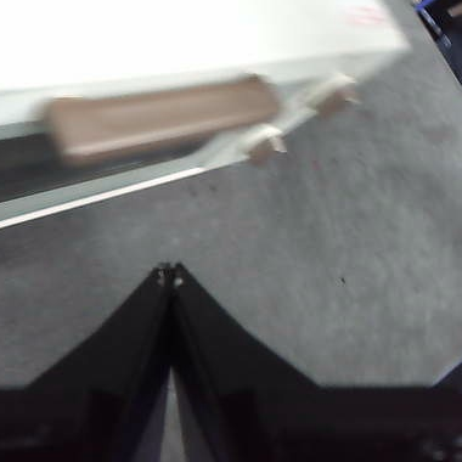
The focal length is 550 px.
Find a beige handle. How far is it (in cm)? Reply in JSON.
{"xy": [94, 130], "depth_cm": 20.9}
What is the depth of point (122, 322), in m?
0.10
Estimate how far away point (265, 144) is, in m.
0.43
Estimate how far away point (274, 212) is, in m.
0.53
